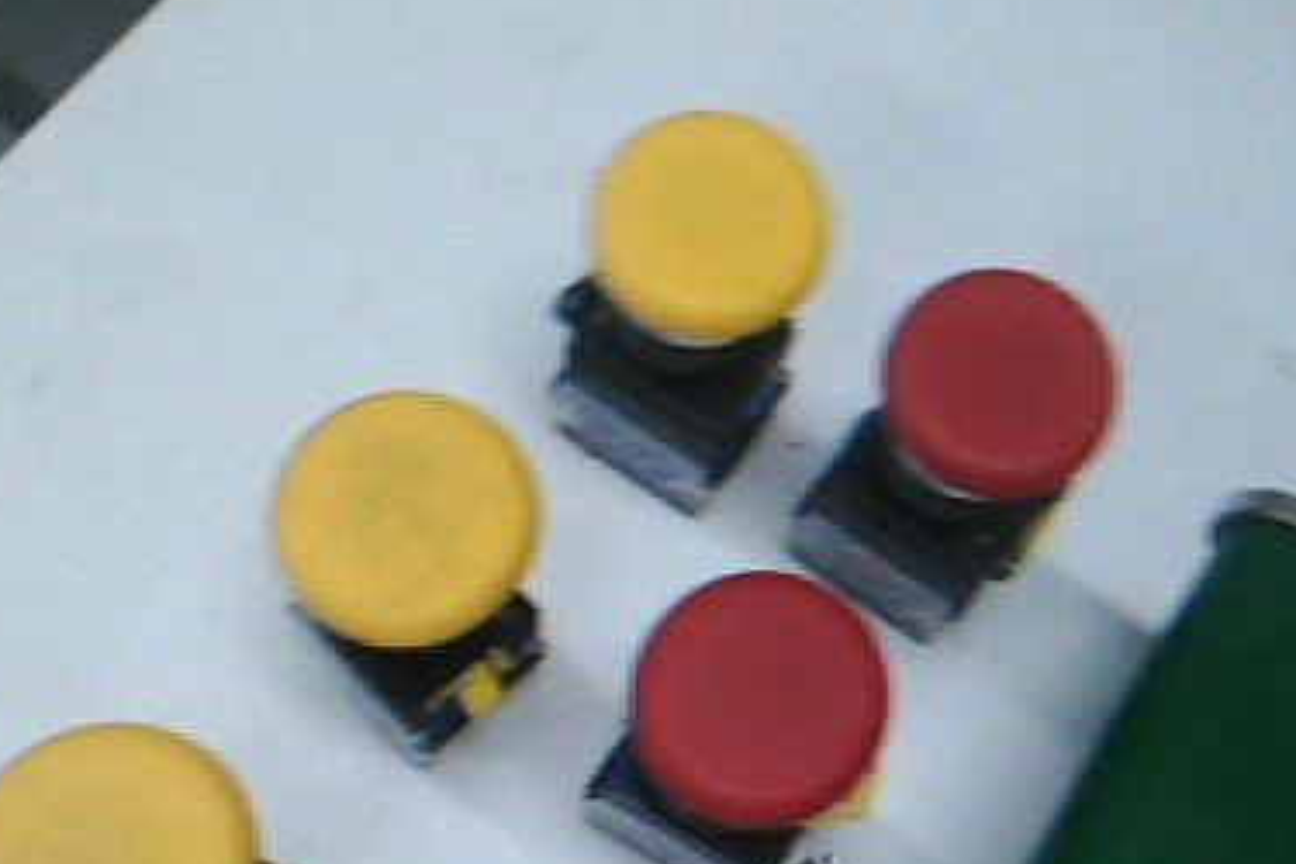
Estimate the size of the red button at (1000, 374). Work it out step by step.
True size ≈ 3.6 cm
Edge pixels: (1000, 271), (1000, 499)
Size in pixels = 499 - 271 = 228 px
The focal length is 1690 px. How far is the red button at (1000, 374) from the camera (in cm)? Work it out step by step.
Distance from the camera = focal length · true size / size in pixels = 1690 · 3.6 / 228 = 26.7 cm
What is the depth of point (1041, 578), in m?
0.33
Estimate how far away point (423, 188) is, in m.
0.34
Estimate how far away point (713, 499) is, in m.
0.33
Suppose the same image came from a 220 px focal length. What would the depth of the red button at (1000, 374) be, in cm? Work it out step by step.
Distance from the camera = focal length · true size / size in pixels = 220 · 3.6 / 228 = 3.5 cm
